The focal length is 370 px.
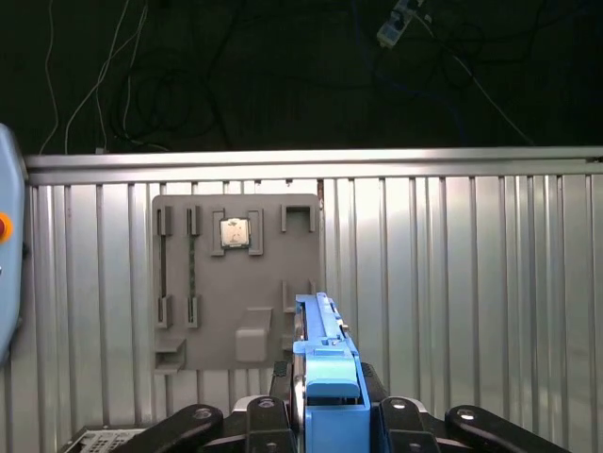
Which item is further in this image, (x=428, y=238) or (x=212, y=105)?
(x=212, y=105)

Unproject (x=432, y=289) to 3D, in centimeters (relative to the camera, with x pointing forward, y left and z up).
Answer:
(48.0, -16.9, -7.4)

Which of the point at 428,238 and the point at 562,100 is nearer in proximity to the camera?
the point at 428,238

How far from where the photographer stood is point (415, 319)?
478 millimetres

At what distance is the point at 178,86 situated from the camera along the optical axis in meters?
1.290

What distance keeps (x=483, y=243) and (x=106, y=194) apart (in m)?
0.485

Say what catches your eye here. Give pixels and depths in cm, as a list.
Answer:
- disk (322, 341): 15.5 cm
- table (471, 284): 48.2 cm

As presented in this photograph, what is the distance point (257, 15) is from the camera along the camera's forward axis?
4.232 ft

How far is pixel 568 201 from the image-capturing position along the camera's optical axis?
489 millimetres

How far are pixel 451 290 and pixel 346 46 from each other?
109.9 cm

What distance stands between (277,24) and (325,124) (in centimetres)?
38.6

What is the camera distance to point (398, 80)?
1316 millimetres

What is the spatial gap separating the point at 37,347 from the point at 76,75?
1.166 metres

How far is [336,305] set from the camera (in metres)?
0.474

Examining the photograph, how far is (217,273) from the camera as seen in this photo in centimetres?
46.0

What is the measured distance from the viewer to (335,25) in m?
1.301

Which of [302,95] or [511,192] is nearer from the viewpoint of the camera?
[511,192]

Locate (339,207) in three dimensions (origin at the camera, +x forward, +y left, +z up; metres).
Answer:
(0.476, -0.048, 0.031)
